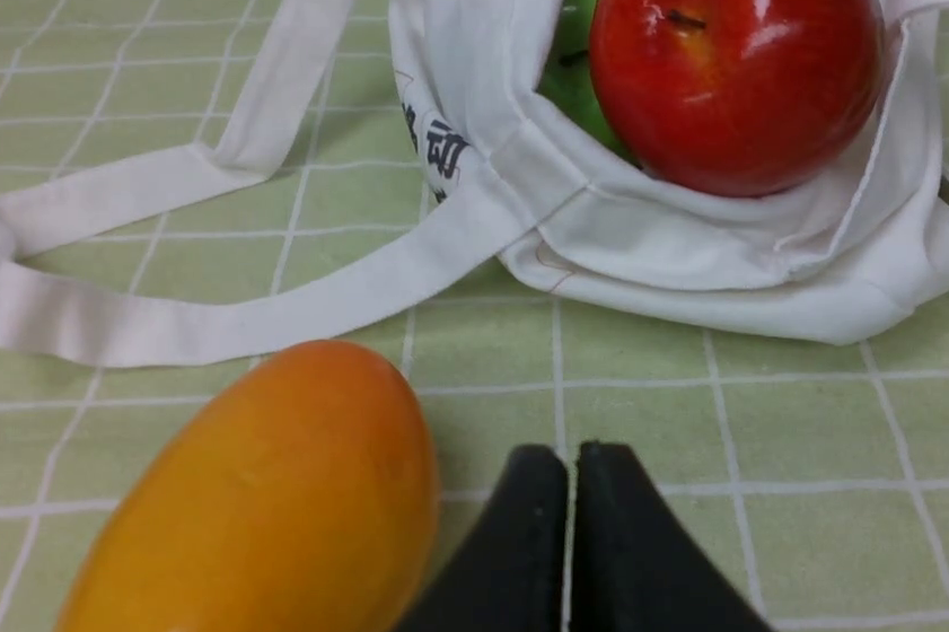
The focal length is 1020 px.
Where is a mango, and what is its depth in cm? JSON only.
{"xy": [261, 549], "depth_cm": 20.1}
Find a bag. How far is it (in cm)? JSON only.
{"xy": [813, 263], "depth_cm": 28.1}
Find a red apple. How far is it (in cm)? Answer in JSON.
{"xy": [738, 32], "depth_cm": 26.1}
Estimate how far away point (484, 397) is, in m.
0.31
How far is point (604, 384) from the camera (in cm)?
31.1
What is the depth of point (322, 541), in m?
0.21
